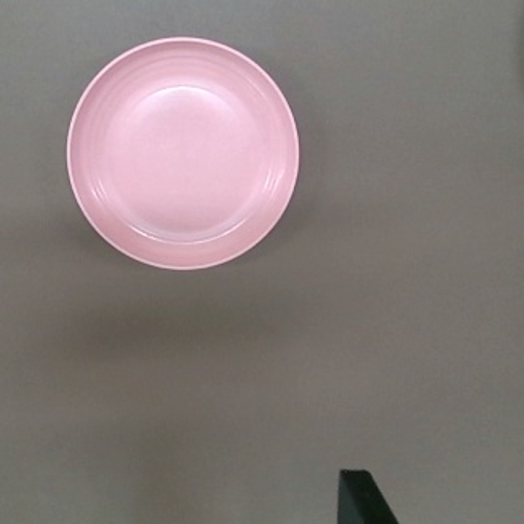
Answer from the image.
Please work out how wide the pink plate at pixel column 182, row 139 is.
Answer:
Somewhere near 7.7 inches.
